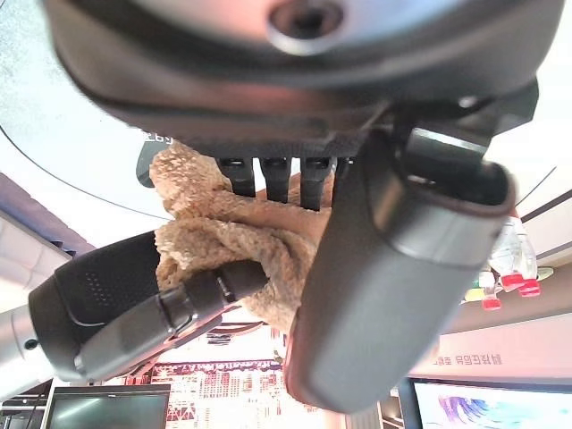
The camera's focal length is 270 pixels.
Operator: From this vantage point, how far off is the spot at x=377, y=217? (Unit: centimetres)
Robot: 6 centimetres
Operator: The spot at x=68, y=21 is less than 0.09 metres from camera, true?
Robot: yes
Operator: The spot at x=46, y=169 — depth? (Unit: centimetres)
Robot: 51 centimetres
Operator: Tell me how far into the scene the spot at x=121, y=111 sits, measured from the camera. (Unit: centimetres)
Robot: 6 centimetres
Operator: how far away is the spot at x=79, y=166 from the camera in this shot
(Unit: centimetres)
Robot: 52 centimetres
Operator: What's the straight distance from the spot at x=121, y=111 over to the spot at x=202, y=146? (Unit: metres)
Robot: 0.02 metres
